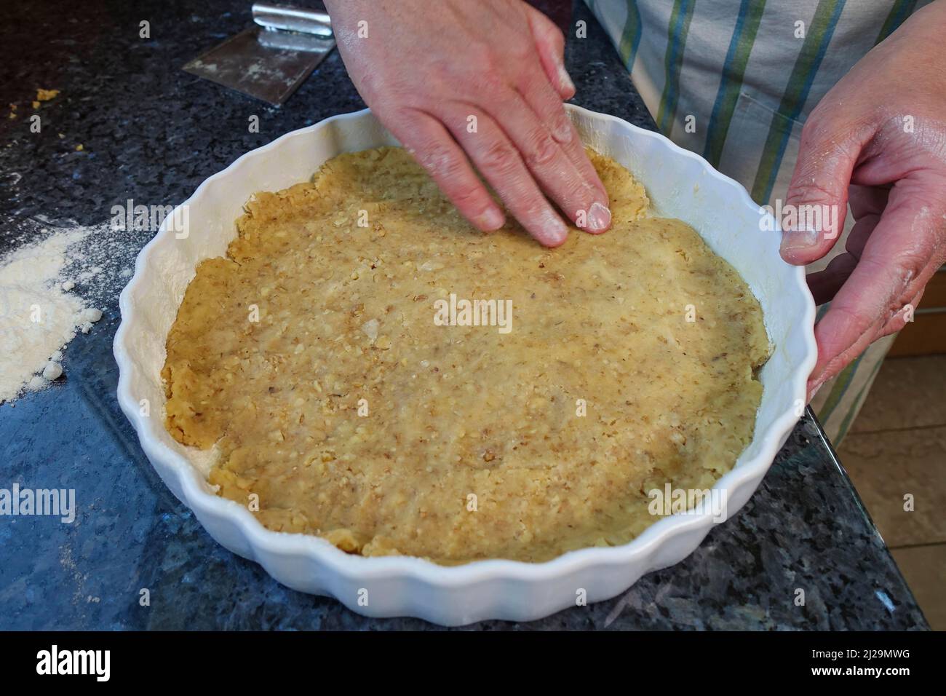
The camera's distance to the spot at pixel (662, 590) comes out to 39 cm.
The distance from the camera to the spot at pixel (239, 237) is 48 cm.
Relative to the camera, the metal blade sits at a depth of 64 cm.
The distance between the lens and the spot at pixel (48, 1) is 71 cm.
